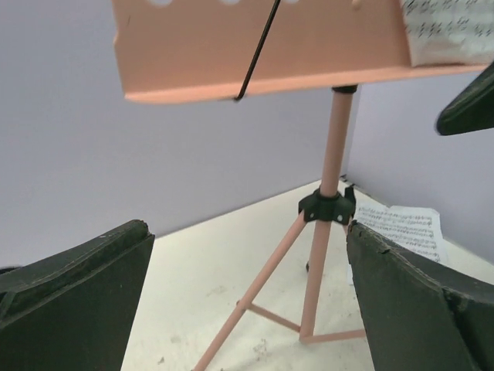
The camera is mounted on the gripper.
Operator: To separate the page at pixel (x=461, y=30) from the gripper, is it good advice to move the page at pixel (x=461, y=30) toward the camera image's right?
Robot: Yes.
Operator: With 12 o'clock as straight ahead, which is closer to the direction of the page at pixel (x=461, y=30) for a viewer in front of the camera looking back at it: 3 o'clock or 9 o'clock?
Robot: 9 o'clock.
